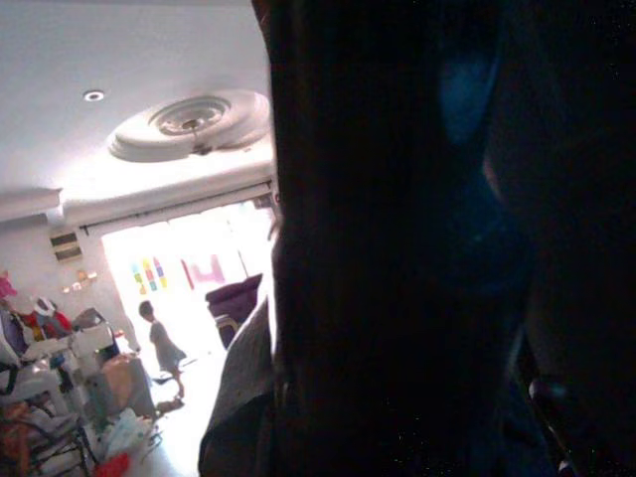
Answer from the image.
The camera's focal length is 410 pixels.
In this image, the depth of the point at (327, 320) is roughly 8.9 cm.
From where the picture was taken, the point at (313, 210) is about 9.3 cm away.
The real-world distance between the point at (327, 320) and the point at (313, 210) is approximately 2.5 cm.
